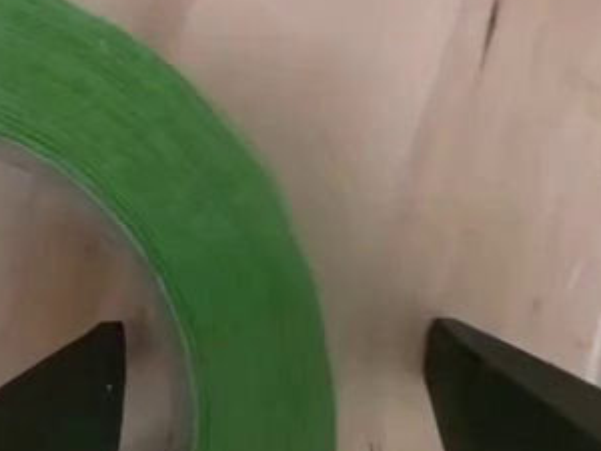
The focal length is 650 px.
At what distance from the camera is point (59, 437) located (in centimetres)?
6.9

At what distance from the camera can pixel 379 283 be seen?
111mm

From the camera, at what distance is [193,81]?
0.338ft

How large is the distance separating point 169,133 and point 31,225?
3.9 cm

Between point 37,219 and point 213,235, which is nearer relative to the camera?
point 213,235

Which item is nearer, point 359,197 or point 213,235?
point 213,235

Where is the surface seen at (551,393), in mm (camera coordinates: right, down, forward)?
(29, 20, 80)

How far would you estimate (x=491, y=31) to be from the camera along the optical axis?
0.11m

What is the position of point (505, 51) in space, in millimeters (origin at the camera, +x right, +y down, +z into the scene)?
(32, -27, 107)

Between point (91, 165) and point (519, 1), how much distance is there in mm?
71

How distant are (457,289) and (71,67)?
0.07 m

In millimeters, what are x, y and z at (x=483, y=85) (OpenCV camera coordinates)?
(29, -22, 107)

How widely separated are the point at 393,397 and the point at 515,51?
0.06m

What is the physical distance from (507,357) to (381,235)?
0.03 metres

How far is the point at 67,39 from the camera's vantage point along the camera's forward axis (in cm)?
7.7

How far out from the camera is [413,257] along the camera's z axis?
0.363 feet

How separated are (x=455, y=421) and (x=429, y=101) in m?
0.05

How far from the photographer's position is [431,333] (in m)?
0.11

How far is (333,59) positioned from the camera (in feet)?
0.34

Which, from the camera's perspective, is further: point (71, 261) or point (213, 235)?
point (71, 261)

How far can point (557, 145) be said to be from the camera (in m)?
0.11
